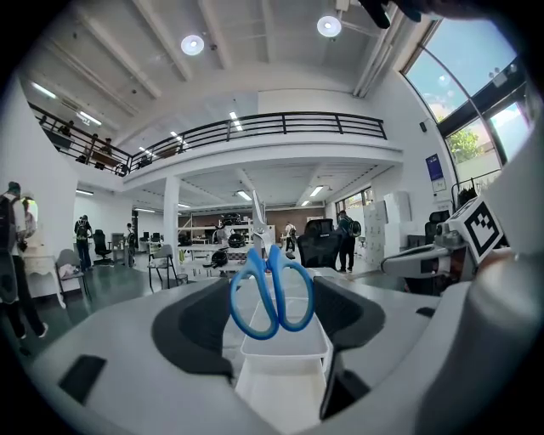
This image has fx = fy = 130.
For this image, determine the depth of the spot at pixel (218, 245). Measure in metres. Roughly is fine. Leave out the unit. 2.7
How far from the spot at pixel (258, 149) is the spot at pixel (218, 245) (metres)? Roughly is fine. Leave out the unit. 2.2
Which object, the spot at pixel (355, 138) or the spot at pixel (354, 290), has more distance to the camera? spot at pixel (355, 138)
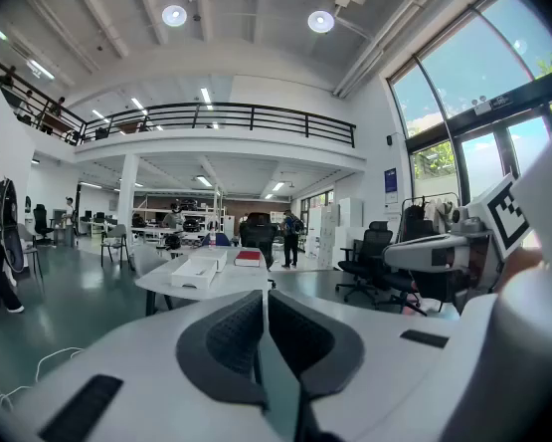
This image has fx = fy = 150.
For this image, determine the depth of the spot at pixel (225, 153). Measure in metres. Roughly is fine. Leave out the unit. 2.7
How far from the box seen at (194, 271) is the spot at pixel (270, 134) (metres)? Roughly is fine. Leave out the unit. 2.8
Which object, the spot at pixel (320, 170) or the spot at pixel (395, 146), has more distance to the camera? spot at pixel (320, 170)
